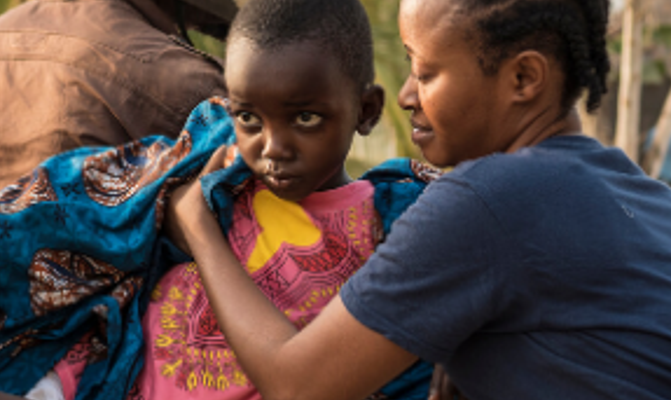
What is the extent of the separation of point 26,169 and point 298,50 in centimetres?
72

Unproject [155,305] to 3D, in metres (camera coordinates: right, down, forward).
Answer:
(-0.26, 0.15, 2.08)

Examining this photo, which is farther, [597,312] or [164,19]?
[164,19]

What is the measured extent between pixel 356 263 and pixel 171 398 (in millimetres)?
324

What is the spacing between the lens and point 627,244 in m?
1.84

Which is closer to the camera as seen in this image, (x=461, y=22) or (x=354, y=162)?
(x=461, y=22)

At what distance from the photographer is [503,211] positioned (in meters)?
1.83

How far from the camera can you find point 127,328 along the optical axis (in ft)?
6.75

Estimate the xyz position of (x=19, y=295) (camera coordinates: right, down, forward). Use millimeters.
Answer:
(-438, 133, 2029)

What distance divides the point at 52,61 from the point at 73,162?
0.51 m

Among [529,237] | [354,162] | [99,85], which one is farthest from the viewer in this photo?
[354,162]

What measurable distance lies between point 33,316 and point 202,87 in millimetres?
626

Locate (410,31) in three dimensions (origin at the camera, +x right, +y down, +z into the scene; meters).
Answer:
(0.10, -0.23, 1.99)

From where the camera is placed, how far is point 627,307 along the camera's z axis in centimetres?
183

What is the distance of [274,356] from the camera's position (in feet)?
6.19

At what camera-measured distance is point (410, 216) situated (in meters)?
1.86

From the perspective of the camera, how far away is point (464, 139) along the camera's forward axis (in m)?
1.98

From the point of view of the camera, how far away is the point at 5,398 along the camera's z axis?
6.11 feet

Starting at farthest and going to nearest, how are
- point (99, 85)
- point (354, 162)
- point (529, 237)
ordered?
1. point (354, 162)
2. point (99, 85)
3. point (529, 237)

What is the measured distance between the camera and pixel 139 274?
6.89 ft

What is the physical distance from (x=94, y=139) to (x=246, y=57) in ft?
1.78

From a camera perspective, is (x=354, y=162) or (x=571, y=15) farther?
(x=354, y=162)

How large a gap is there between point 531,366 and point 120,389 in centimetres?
57
